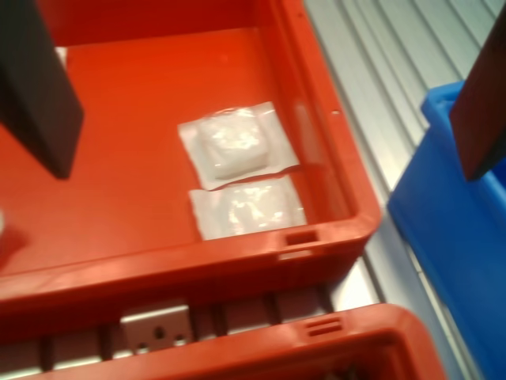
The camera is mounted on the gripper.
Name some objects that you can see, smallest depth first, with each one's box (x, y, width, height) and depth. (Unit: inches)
- red plastic bin: [27, 304, 419, 76], 10.9 in
- metal bracket: [121, 300, 73, 54], 12.1 in
- blue plastic bin: [388, 82, 118, 298], 12.6 in
- white plastic packet: [190, 176, 116, 64], 14.1 in
- red plastic bin: [0, 0, 380, 340], 14.5 in
- white plastic packet: [179, 102, 120, 88], 15.3 in

